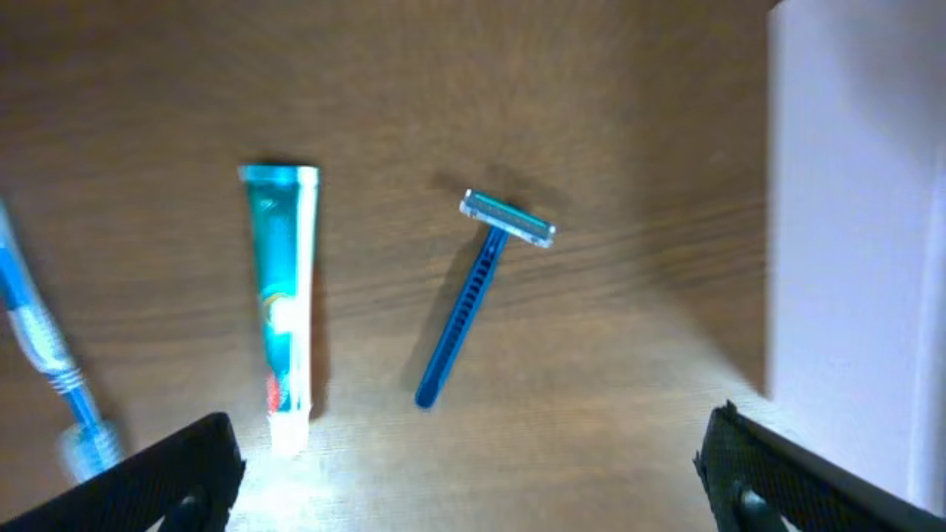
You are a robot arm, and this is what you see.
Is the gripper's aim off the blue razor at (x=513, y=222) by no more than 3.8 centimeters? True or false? True.
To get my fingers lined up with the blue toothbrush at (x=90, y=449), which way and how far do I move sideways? Left: 21.5 centimeters.
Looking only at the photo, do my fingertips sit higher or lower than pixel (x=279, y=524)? Higher.
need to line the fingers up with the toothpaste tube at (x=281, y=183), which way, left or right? Left.
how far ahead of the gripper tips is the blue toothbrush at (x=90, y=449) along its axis 12.4 centimeters.
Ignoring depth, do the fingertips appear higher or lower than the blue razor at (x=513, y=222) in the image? Lower.
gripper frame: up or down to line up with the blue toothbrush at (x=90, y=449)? Down.
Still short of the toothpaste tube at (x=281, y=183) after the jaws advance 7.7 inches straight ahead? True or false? False.
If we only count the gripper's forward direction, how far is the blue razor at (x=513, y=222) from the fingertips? 13.3 centimeters.
